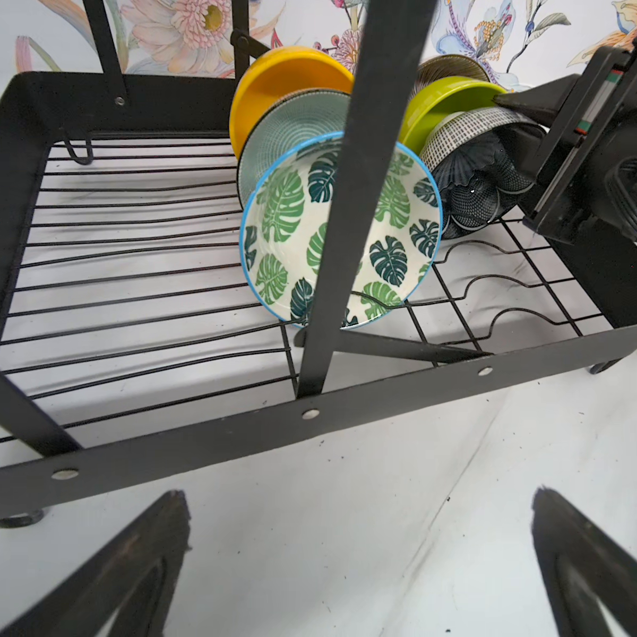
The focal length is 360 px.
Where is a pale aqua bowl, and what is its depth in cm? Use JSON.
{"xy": [292, 126], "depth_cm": 21.8}
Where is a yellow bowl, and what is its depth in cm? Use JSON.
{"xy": [287, 72], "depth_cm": 25.0}
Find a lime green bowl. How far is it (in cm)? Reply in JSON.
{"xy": [446, 100], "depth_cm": 26.9}
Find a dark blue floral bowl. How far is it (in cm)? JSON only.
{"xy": [479, 187], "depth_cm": 33.2}
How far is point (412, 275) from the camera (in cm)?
24.8
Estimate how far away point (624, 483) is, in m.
0.236
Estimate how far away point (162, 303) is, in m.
0.245
